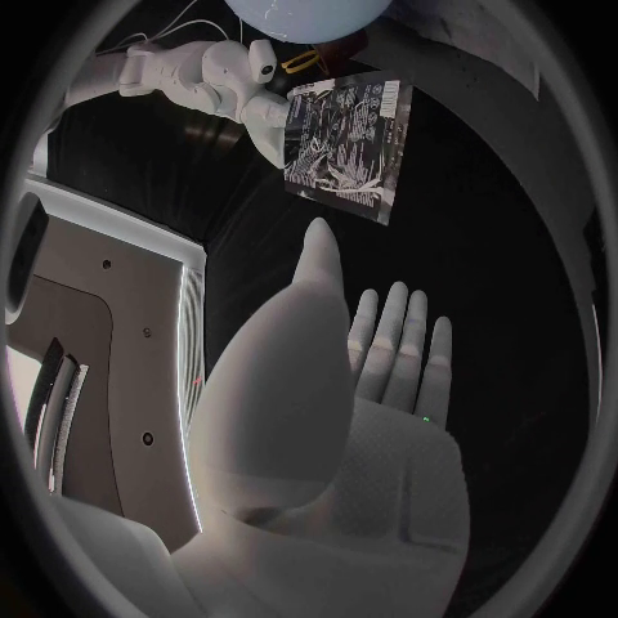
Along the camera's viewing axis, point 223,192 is 1.124 m out.
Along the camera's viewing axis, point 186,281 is 1.212 m out.
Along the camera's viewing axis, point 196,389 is 0.999 m out.
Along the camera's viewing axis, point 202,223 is 1.272 m out.
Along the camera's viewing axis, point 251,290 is 0.900 m out.
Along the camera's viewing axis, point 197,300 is 1.234 m out.
